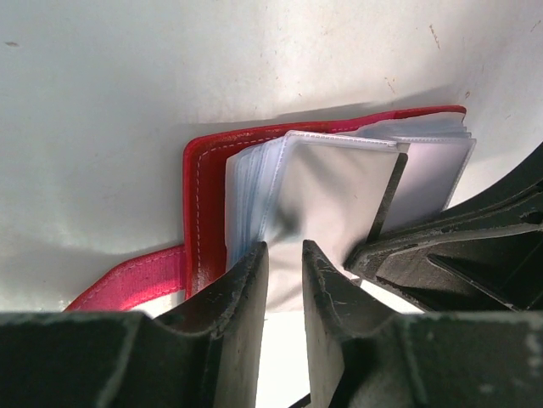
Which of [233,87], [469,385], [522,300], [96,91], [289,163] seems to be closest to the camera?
[469,385]

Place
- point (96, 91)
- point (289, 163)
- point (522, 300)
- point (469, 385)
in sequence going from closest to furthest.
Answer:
point (469, 385) → point (96, 91) → point (289, 163) → point (522, 300)

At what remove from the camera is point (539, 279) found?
16.1 centimetres

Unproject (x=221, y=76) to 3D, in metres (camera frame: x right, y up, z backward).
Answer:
(-0.014, 0.037, -0.106)

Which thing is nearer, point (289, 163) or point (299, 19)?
point (299, 19)

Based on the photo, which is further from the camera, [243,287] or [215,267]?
[215,267]

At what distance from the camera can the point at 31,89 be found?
8.2 centimetres

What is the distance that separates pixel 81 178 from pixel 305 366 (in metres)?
0.226

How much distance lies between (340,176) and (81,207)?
9.3cm

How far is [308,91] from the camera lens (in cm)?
12.8

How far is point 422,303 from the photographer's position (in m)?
0.172

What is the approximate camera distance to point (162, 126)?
104mm

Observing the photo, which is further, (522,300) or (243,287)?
(522,300)

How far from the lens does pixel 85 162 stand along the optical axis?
97mm

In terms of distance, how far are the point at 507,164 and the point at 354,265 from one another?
211 mm

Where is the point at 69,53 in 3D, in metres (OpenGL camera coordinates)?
(-0.045, 0.033, -0.082)

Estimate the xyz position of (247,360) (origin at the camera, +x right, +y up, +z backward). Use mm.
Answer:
(-6, -38, -87)

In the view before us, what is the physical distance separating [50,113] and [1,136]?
11 millimetres

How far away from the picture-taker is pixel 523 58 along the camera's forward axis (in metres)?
0.212

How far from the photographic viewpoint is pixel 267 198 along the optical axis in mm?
134

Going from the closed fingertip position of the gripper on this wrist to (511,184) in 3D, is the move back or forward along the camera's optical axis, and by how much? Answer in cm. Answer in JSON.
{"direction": "forward", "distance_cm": 2.4}

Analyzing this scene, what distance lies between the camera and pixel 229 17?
9.8cm

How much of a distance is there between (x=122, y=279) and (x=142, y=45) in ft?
0.242

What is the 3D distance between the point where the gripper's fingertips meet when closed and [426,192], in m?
0.084

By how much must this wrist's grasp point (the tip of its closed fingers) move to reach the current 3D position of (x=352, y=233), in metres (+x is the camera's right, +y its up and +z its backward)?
(0.034, 0.005, -0.020)

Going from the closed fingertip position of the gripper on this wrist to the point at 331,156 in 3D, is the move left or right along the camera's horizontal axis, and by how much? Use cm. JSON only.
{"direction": "right", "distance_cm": 1.9}

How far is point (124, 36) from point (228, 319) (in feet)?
0.225
